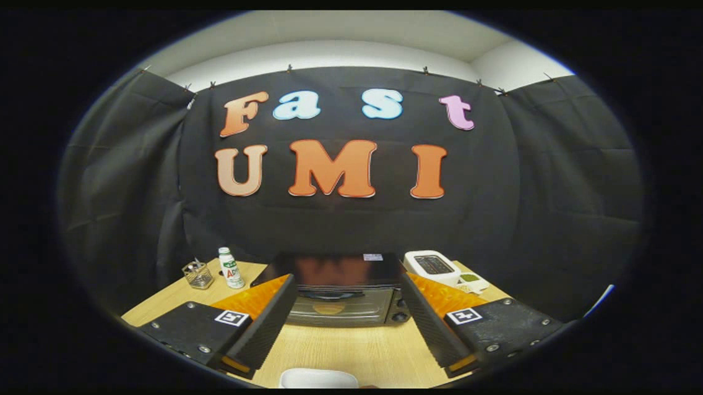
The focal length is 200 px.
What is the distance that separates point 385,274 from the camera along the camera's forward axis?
0.435 m

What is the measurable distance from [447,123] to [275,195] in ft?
2.917

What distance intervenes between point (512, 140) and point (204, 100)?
178.0 centimetres

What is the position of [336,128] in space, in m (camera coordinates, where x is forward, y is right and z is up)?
(0.843, -0.063, 0.348)

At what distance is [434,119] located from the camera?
2.723ft

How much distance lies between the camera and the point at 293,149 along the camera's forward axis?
33.65 inches

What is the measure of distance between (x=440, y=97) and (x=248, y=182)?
1058mm

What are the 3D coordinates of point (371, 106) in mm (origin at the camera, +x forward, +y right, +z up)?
(833, 91, 477)

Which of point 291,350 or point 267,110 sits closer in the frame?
point 291,350

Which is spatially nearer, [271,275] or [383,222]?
[271,275]

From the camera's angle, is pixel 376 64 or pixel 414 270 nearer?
pixel 414 270

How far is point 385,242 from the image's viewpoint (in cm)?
87.0

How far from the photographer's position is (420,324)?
9.6 cm

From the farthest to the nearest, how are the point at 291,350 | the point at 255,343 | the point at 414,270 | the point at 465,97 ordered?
the point at 465,97 > the point at 414,270 > the point at 291,350 > the point at 255,343

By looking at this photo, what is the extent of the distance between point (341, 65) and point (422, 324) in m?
1.178

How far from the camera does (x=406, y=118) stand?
83.3cm

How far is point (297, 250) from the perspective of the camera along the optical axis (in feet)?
2.912

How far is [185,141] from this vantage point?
83.0 cm

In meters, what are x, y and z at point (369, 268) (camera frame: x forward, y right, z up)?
(0.473, 0.046, -0.203)

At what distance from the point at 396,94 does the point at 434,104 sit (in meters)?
0.192

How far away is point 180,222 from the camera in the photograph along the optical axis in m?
0.865

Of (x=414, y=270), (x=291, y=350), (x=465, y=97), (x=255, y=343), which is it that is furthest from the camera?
(x=465, y=97)

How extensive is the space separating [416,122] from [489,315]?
3.038ft
